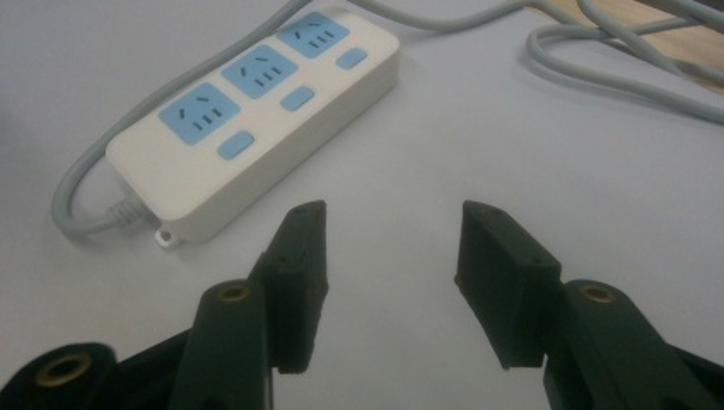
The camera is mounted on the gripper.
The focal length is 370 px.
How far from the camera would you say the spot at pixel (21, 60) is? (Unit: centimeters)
Roughly 26.9 cm from the viewpoint.
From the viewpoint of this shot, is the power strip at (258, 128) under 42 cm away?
Yep
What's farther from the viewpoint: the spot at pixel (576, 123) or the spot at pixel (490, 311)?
Farther: the spot at pixel (576, 123)
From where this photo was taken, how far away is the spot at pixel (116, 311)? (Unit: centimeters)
That's 17.8 cm.
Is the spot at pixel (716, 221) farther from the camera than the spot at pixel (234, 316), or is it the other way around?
I think the spot at pixel (716, 221).
